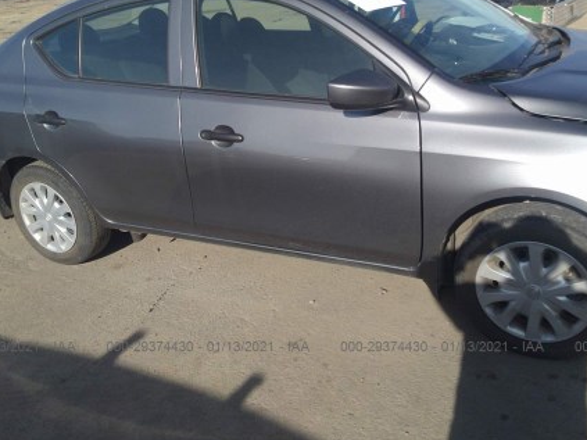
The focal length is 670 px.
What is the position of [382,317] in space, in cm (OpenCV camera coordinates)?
(47, 50, 351)

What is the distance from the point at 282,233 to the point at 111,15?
5.29ft

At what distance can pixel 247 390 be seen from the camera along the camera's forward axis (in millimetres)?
3117

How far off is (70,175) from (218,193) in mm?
1055

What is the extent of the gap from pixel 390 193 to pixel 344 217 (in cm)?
28

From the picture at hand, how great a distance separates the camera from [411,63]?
2989 millimetres

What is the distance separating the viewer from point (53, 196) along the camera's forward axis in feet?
13.8

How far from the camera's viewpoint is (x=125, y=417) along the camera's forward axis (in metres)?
3.03

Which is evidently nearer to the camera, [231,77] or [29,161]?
[231,77]

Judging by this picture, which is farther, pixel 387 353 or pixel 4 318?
pixel 4 318

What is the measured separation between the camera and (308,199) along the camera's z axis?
130 inches

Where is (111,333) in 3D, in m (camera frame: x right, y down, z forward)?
(-0.96, 0.60, 3.67)

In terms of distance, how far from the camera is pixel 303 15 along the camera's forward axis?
3.25 metres

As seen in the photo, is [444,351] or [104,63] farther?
[104,63]

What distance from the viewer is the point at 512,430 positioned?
2695 millimetres

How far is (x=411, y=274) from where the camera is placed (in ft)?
10.7

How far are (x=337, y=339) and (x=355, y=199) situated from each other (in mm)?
733

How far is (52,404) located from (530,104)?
8.29 feet

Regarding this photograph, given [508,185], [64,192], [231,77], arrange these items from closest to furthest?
[508,185] → [231,77] → [64,192]

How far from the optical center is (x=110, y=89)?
12.3ft

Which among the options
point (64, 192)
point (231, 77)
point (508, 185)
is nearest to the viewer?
point (508, 185)

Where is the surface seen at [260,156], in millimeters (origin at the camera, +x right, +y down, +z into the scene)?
(-164, -318, 3320)

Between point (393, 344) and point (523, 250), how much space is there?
80cm
